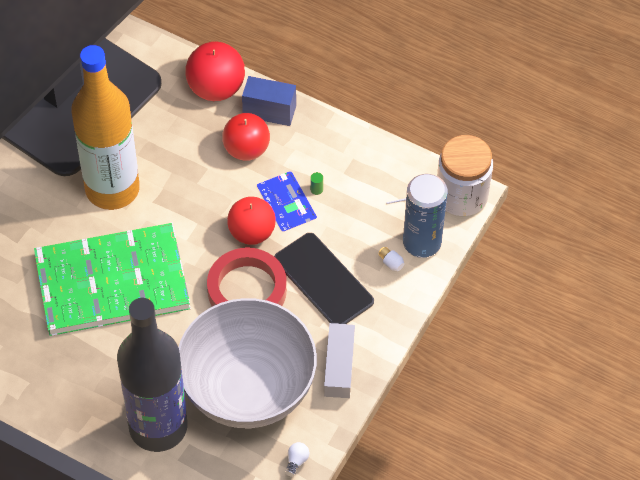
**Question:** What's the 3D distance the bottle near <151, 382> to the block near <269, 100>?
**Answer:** roughly 0.55 meters

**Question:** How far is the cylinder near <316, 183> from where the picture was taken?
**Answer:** roughly 2.70 meters

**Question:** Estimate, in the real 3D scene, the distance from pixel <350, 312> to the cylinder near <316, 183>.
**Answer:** roughly 0.20 meters

